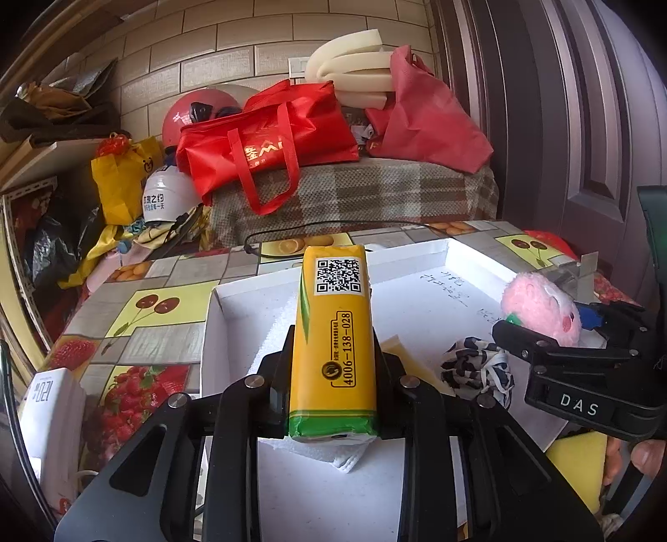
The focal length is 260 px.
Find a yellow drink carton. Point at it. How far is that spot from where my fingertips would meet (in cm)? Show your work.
Where the fingertips would meet: at (330, 340), depth ≈ 13.1 cm
Yellow drink carton: at (332, 392), depth ≈ 7.0 cm
Ahead = object depth − fingertip depth = 7.0 − 13.1 = -6.1 cm
Right of the fingertips ≈ 0.1 cm
Down from the fingertips ≈ 0.0 cm
Straight-line distance = √(ahead² + right² + down²) = √((-6.1)² + 0.1² + 0.0²) = 6.1 cm
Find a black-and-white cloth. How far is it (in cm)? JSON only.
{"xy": [475, 367], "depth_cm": 14.2}
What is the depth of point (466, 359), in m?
0.150
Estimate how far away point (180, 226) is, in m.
0.573
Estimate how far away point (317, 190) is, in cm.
53.6
